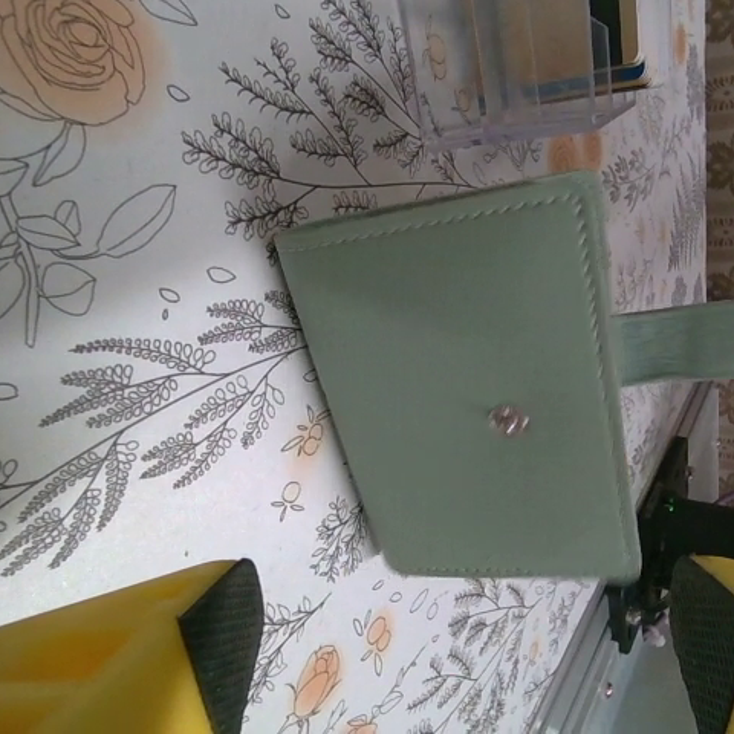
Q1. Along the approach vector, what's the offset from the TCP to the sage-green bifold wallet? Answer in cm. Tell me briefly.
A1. 5.8 cm ahead.

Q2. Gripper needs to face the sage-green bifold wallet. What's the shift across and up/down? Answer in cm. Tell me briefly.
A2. Move the gripper 0.1 cm left and 1.9 cm up.

